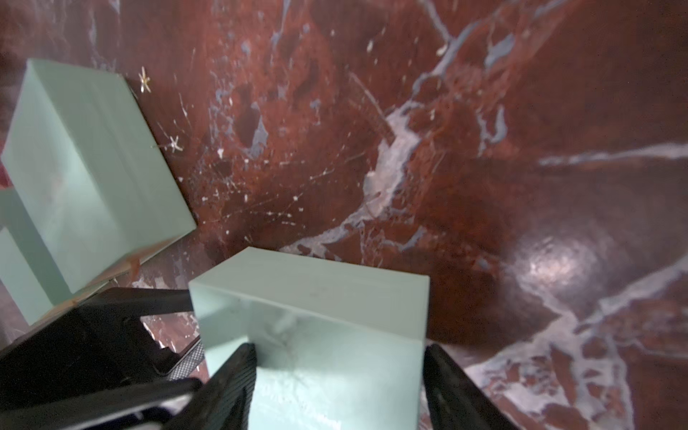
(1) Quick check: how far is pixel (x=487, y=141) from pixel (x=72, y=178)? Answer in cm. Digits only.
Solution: 17.8
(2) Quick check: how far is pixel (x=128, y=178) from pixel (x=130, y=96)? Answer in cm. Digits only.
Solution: 4.8
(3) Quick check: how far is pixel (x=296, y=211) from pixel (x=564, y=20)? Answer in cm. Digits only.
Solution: 10.5
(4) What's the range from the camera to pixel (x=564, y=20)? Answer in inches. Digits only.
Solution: 2.5
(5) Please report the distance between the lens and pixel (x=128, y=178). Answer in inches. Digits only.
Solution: 4.6
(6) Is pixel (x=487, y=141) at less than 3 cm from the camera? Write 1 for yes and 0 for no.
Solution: 0
